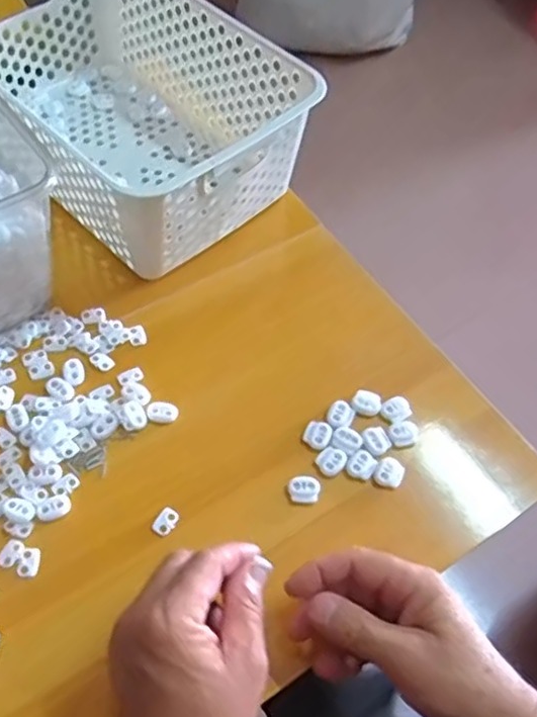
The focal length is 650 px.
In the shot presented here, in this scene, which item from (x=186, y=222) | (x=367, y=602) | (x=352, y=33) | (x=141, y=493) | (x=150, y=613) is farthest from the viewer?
(x=352, y=33)

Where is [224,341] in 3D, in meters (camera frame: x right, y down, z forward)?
(-0.036, -0.014, 0.534)

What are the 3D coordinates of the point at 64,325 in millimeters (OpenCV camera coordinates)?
(-163, -27, 519)

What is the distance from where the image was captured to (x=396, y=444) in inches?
19.24

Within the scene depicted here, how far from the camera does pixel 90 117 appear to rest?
0.659m

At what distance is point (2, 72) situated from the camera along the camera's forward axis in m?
0.632

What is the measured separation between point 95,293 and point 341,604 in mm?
325

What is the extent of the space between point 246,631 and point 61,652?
0.131 metres

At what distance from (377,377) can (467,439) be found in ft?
0.295

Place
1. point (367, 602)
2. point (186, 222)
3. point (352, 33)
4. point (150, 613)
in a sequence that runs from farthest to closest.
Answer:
point (352, 33)
point (186, 222)
point (367, 602)
point (150, 613)

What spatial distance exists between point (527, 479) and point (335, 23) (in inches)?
53.44

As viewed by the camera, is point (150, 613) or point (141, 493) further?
point (141, 493)

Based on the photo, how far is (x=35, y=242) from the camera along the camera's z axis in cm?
45.7

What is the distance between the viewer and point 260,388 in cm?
52.9

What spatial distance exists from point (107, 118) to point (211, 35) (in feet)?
0.441

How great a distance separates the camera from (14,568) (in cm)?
41.2

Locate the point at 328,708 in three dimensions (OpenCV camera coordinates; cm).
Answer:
(4.4, 26.0, 47.6)

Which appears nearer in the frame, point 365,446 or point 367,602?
point 367,602

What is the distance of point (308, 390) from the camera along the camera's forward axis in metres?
0.540

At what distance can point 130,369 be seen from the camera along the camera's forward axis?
501 mm

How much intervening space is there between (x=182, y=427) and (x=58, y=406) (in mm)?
93

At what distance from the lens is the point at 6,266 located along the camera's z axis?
455 millimetres
